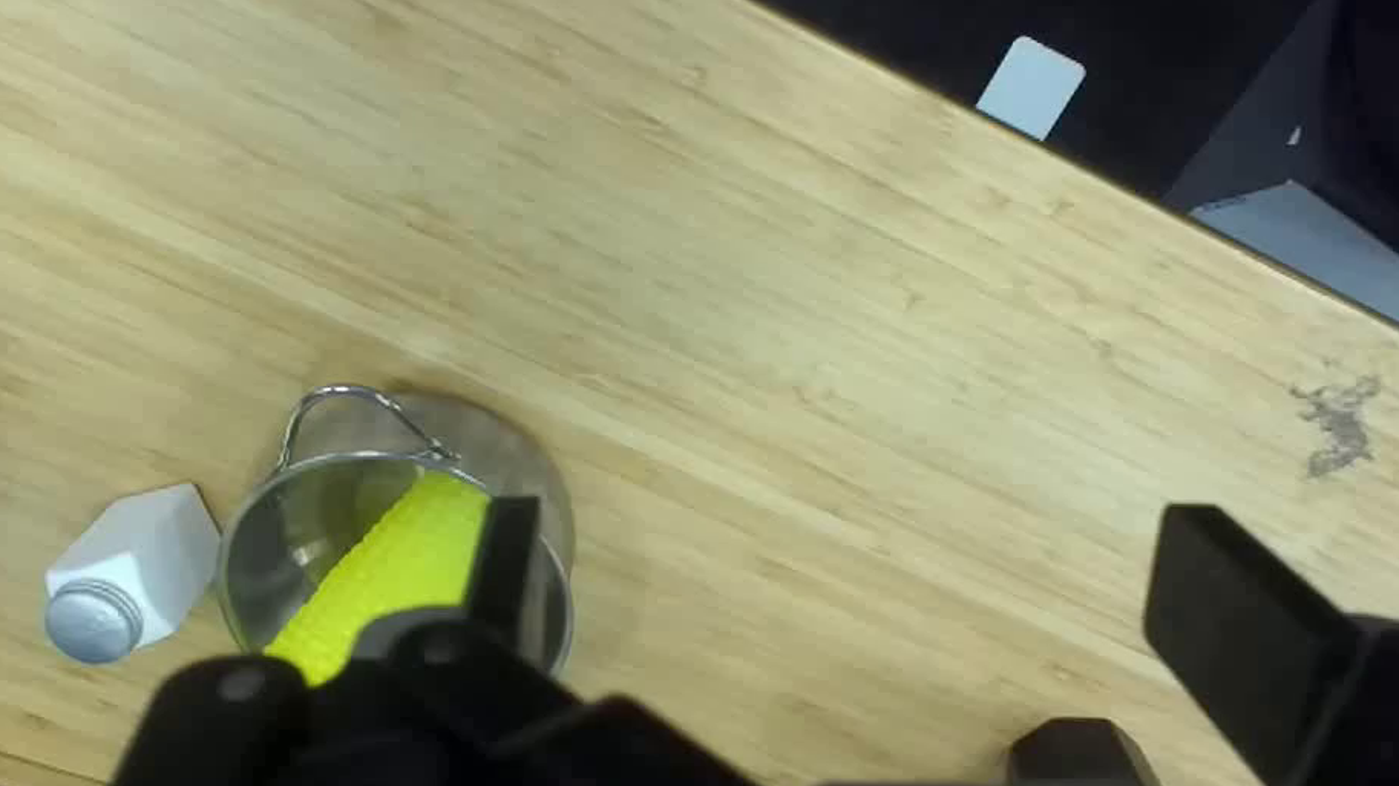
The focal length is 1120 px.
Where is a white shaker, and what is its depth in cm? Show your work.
Pixel: (131, 572)
Opposite edges: (62, 650), (203, 503)
Size in pixels = sqrt((203 - 62)**2 + (650 - 503)**2) = 204 px
Physical size ~ 6.9 cm
Depth = focal length * physical size / size in pixels = 1120 * 6.9 / 204 = 37.9 cm
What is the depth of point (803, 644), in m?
0.444
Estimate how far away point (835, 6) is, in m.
1.150
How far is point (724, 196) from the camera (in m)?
0.360
